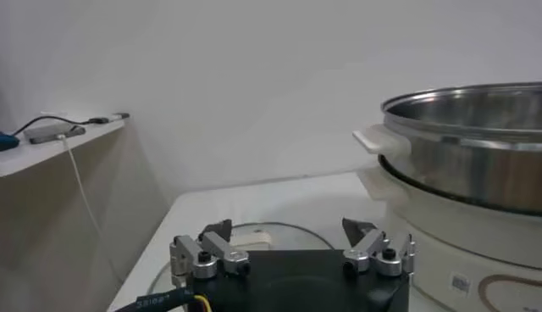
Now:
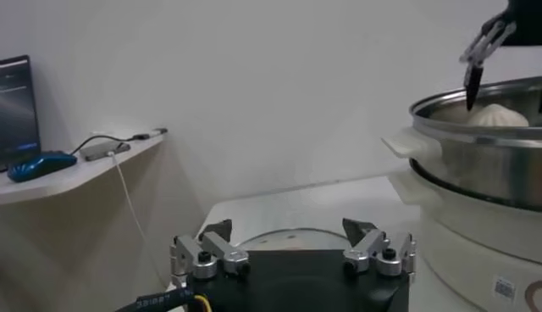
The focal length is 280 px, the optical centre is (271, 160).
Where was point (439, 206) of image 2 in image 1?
[404, 203]
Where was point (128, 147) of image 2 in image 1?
[83, 130]
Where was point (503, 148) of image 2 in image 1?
[466, 148]
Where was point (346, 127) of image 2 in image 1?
[317, 122]
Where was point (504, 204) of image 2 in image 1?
[466, 203]
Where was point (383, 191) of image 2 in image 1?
[349, 187]
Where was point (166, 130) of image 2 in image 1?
[128, 116]
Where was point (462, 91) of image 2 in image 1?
[430, 93]
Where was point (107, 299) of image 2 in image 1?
[54, 296]
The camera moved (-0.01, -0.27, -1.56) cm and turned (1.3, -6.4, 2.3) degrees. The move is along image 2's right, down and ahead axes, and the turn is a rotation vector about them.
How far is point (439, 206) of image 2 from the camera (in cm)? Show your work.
Match in image 1: (404, 203)
Lens distortion: small
Without the rotation = (404, 203) rotated by (-1.3, 6.4, -2.3) degrees = (447, 206)
Shift in x = 447 - 439 = 8 px, too small to triangulate
Estimated depth ≈ 31.6 cm
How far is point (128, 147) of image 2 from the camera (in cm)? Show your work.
Match in image 1: (83, 130)
Lens distortion: small
Without the rotation = (83, 130) rotated by (-1.3, 6.4, -2.3) degrees = (125, 145)
Shift in x = 125 - 128 = -3 px, too small to triangulate
Estimated depth ≈ 57.7 cm
